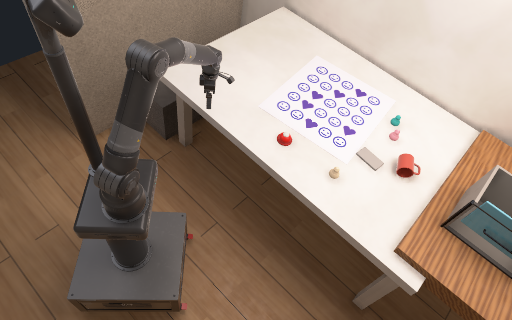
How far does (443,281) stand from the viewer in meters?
1.41

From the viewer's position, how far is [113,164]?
112.7cm

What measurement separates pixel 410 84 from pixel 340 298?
53.66 inches

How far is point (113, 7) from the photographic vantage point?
197.4cm

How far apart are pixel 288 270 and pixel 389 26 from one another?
156.6 cm

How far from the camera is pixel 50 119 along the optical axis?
2.54 m

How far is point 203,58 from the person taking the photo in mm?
1281

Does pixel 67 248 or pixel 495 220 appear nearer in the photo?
pixel 495 220

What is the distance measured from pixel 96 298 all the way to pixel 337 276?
4.408ft

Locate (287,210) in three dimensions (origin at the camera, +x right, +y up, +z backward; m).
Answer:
(0.212, -0.340, -2.374)

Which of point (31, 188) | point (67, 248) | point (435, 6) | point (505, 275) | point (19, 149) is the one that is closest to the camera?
point (505, 275)

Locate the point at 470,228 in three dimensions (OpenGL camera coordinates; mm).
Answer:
(888, -284, -1462)

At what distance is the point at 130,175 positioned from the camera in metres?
1.18

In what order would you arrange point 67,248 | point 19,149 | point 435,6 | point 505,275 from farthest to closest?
1. point 19,149
2. point 67,248
3. point 435,6
4. point 505,275

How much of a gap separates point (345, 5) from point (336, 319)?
187.7cm

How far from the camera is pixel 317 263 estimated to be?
218.7 cm

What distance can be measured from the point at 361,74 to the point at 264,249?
1236 millimetres

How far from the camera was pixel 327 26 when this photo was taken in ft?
7.75

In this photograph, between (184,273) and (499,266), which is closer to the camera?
(499,266)

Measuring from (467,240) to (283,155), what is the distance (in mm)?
885

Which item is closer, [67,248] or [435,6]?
[435,6]

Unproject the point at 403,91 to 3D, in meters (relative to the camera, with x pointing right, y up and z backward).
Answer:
(0.892, 0.414, -2.135)

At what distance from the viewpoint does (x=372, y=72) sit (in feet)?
7.22
